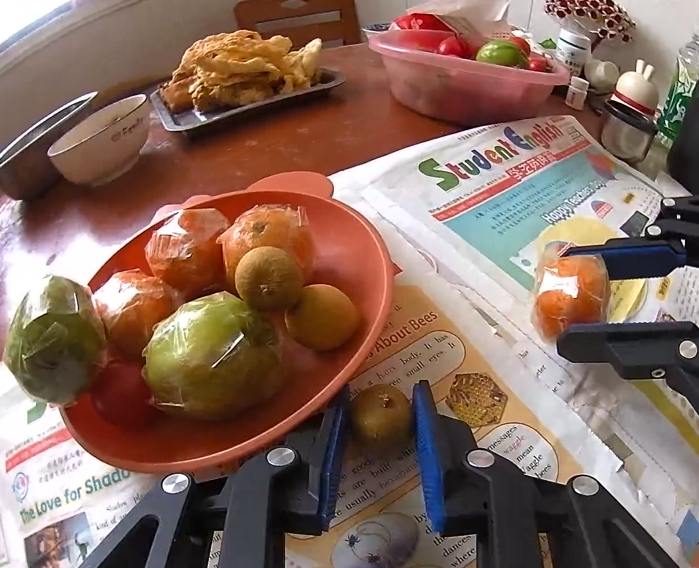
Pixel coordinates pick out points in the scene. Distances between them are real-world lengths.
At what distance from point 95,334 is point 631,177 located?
41.1cm

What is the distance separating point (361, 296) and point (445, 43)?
35.5 cm

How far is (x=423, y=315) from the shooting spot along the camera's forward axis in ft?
0.50

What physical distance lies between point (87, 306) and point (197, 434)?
60mm

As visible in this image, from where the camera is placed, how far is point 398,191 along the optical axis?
0.21m

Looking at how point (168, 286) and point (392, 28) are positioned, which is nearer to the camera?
point (168, 286)

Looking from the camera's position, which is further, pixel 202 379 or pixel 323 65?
pixel 323 65

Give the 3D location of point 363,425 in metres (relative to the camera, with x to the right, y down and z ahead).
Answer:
(0.004, 0.044, 0.102)

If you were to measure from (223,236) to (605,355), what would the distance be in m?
0.16

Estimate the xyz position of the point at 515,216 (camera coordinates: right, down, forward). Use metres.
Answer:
(0.103, -0.044, 0.198)

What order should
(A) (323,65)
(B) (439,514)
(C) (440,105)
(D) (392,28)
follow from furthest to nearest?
1. (A) (323,65)
2. (D) (392,28)
3. (C) (440,105)
4. (B) (439,514)

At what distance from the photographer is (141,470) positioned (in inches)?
3.37

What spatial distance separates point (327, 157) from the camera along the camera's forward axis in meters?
0.25

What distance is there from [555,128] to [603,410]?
0.28m

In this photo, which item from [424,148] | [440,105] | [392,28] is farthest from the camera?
[392,28]

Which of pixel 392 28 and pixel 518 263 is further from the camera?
pixel 392 28

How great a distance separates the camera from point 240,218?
144mm

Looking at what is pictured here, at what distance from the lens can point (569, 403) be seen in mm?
118

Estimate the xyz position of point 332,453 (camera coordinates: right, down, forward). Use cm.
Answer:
(-0.5, 4.3, 8.1)

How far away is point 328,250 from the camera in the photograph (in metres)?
0.16

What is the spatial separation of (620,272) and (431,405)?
0.10 m

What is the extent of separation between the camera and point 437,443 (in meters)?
0.08

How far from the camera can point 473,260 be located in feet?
0.56
